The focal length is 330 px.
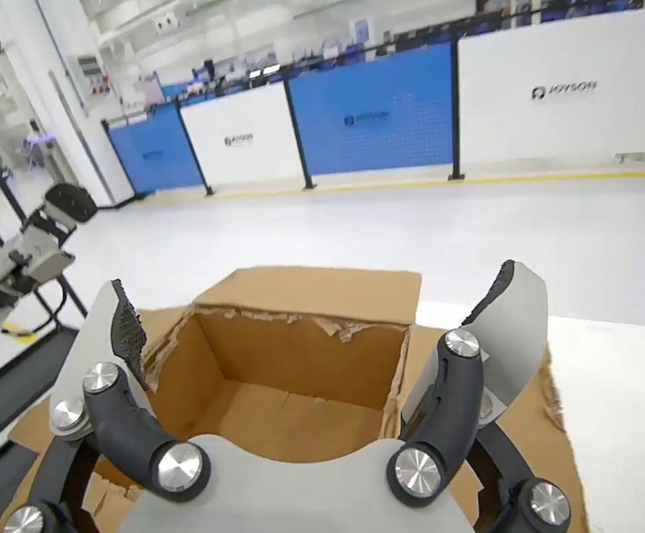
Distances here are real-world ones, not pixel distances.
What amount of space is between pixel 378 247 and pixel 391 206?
2.119 ft

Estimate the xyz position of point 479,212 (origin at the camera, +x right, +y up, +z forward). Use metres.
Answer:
(1.046, 0.356, 2.254)

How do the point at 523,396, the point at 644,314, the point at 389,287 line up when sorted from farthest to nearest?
the point at 644,314 > the point at 389,287 > the point at 523,396

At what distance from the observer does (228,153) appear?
3.581 m

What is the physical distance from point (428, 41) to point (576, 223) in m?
1.752

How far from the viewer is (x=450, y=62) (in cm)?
244.7

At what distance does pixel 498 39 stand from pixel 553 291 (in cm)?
189.9

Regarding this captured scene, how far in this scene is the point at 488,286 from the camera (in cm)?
162.0

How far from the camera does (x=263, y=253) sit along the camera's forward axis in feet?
7.808

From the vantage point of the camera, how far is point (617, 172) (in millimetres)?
2312

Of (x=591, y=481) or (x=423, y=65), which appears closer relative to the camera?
(x=591, y=481)

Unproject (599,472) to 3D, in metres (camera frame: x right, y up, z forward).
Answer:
(0.295, -0.221, 0.347)

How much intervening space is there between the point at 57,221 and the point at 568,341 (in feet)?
2.344

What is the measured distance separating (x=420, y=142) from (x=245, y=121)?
1.791 meters

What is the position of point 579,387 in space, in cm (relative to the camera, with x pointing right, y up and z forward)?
(33.2, -15.9, 43.0)

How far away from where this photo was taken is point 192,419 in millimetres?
462

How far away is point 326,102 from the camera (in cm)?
294.8

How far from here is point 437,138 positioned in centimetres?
279.4

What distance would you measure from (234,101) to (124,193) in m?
1.984

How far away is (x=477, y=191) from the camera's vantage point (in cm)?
255.3

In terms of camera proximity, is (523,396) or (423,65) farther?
(423,65)

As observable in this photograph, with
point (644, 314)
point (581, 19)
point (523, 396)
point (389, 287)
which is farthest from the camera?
point (581, 19)
